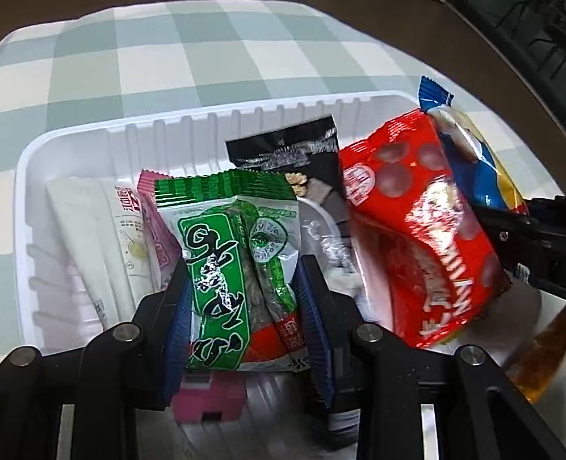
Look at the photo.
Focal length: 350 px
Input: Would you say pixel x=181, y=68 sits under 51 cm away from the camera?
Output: yes
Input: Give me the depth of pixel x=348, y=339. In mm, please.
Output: 83 mm
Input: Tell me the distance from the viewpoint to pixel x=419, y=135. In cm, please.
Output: 16.5 cm
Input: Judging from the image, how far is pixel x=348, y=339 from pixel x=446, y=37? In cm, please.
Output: 204.9 cm
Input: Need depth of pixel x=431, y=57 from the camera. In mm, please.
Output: 1383 mm
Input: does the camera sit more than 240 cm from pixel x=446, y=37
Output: no
